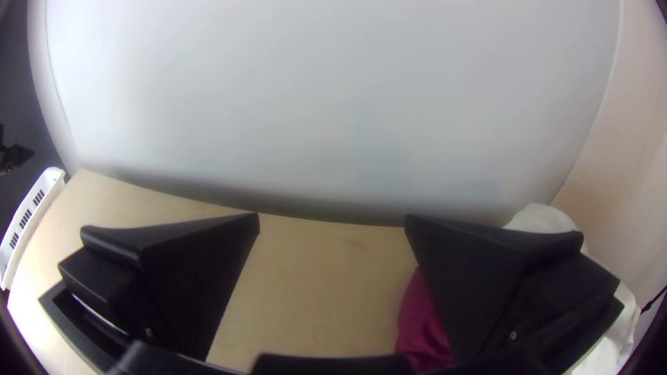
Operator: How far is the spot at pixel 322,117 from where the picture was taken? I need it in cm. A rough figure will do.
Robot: Around 42 cm
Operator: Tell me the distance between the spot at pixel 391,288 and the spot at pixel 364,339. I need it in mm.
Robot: Around 90 mm
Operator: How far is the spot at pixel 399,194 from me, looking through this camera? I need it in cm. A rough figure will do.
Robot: Around 52 cm
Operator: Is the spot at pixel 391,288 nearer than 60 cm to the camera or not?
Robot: Yes
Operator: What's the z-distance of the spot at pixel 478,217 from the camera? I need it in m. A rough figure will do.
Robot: Around 0.55 m
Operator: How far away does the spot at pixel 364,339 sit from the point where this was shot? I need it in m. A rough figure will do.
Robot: Around 0.25 m
